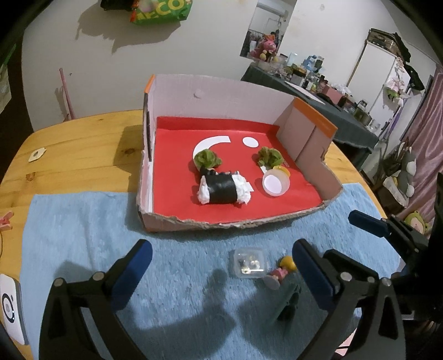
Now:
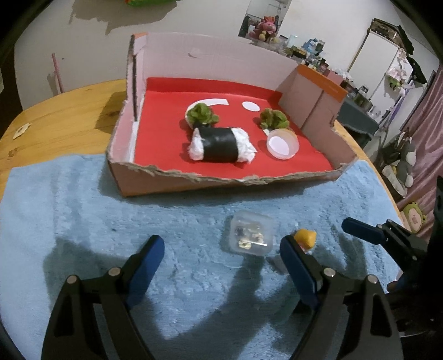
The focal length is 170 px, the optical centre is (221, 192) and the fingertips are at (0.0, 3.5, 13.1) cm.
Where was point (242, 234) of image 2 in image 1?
[243, 265]
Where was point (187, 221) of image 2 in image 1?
[198, 253]
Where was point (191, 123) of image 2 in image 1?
[199, 167]
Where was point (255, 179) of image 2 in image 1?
[248, 223]
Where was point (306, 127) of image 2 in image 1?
[300, 160]
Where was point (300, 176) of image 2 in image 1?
[288, 216]
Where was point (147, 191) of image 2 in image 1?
[167, 230]
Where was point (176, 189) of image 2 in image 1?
[189, 229]
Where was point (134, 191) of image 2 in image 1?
[156, 229]
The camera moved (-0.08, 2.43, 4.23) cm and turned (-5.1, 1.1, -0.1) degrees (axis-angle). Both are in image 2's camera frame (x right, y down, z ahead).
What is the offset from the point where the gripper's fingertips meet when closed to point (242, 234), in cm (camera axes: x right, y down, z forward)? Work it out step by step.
Match in image 1: (243, 265)
Lens distortion: too large to triangulate
Estimated depth ~ 13.2 cm
Right of the camera = (x - centre x) * depth / focal length = (242 - 221) * 13.2 / 170 = 1.6 cm
Down from the camera = (y - centre y) * depth / focal length = (234 - 192) * 13.2 / 170 = 3.3 cm
Offset = (right, down, depth) - fingertips = (1.6, 3.3, 13.2) - (0.0, 3.5, 13.1) = (1.6, -0.2, 0.1) cm
If I closed now, would that point be between the fingertips? yes
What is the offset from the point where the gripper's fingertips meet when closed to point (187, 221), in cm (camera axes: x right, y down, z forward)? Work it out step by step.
Match in image 1: (198, 253)
Lens distortion: too large to triangulate
Estimated depth ~ 12.8 cm
Right of the camera = (x - centre x) * depth / focal length = (187 - 221) * 12.8 / 170 = -2.6 cm
Down from the camera = (y - centre y) * depth / focal length = (221 - 192) * 12.8 / 170 = 2.2 cm
Offset = (right, down, depth) - fingertips = (-2.6, 2.2, 12.8) - (0.0, 3.5, 13.1) = (-2.6, -1.3, -0.3) cm
If I closed now, would that point be between the fingertips? maybe
